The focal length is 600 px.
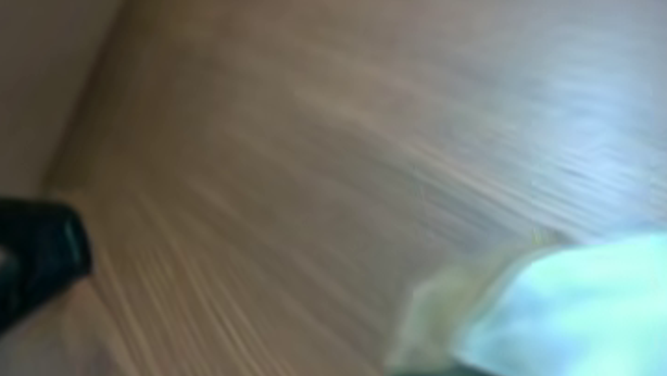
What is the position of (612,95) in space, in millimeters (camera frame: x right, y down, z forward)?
(104, -35, 215)

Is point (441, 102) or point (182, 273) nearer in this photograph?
point (441, 102)

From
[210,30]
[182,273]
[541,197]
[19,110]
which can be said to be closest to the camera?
[541,197]

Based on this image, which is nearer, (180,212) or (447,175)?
(447,175)

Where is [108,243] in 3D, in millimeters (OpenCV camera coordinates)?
(-181, 46, 513)

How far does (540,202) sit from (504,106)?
4.9cm

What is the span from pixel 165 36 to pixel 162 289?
0.241 meters

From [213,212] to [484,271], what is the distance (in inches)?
8.67

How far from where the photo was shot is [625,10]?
8.74 inches

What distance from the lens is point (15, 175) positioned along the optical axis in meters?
0.684

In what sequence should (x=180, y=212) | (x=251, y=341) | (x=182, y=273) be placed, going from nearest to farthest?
1. (x=251, y=341)
2. (x=182, y=273)
3. (x=180, y=212)

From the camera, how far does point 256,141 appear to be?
391 mm

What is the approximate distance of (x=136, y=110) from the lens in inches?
21.80

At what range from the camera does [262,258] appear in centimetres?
34.8

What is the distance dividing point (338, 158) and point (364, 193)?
33 mm

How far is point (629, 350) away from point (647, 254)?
2.7 cm

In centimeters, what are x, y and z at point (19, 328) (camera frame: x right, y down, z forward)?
(-30.2, 13.8, 61.5)

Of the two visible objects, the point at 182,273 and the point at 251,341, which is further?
the point at 182,273

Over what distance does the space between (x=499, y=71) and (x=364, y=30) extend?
0.347 feet

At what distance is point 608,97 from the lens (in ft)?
0.708

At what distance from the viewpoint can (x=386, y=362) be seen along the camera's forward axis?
0.256m

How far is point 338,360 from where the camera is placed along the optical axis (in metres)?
0.278

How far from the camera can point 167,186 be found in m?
0.463
